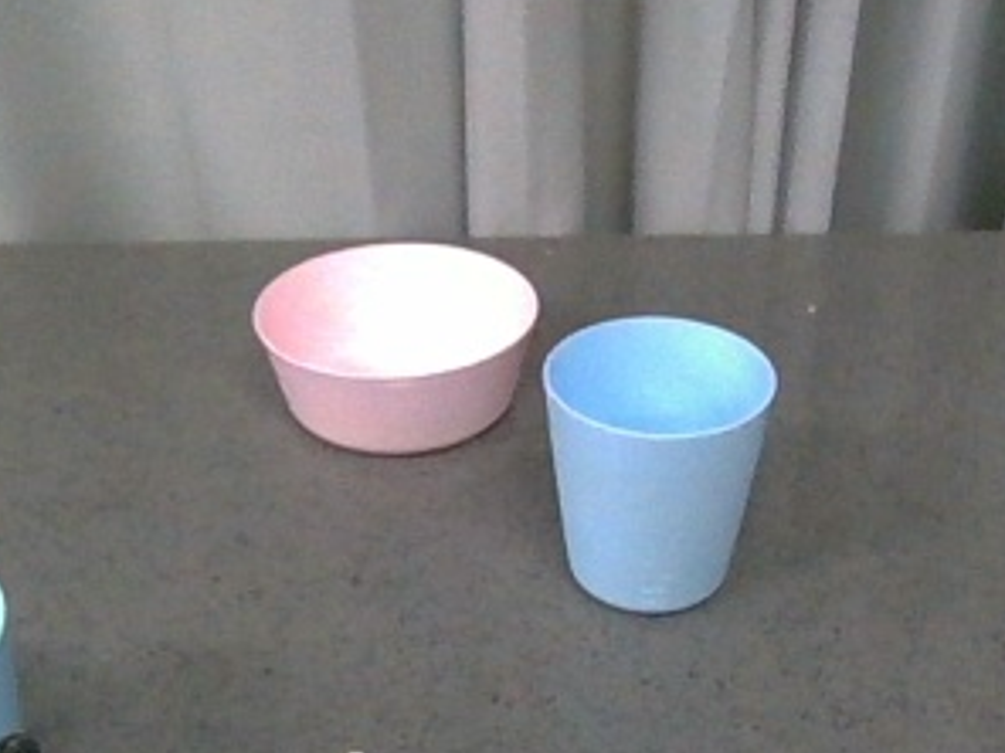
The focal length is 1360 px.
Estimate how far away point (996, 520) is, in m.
0.52
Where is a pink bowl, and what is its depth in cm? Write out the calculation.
Location: (398, 344)
Edge pixels: (266, 349), (524, 349)
Size in the image = 524 - 266 = 258 px
Real size: about 11.3 cm
Depth = focal length * real size / size in the image = 1360 * 11.3 / 258 = 59.6 cm
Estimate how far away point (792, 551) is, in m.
0.50
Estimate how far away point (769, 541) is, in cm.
51.0
